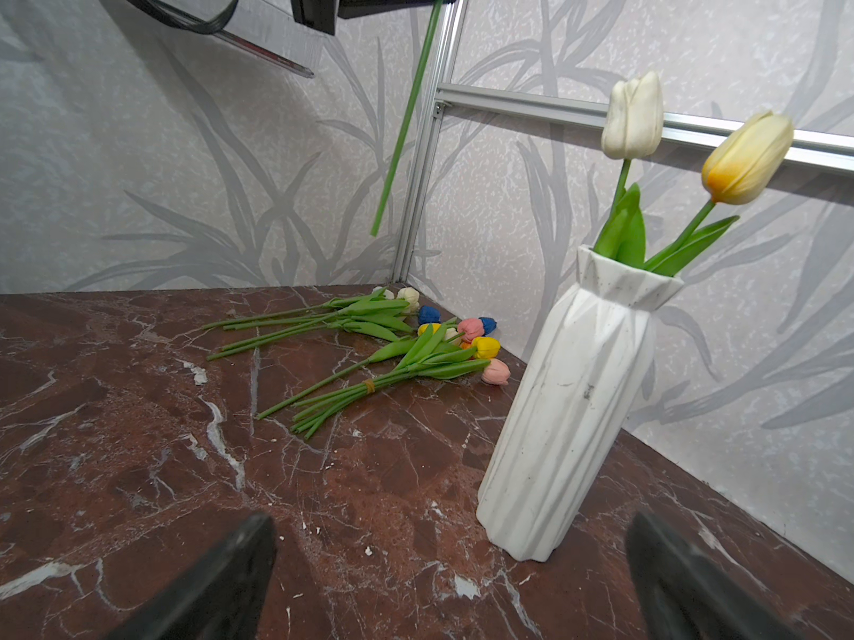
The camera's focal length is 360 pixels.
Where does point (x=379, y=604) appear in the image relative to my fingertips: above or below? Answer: below
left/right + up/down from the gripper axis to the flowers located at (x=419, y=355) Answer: left 3.4 cm; down 18.0 cm
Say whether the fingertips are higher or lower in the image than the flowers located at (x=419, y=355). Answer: lower
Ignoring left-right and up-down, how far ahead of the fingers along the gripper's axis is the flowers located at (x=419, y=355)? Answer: around 37.3 cm
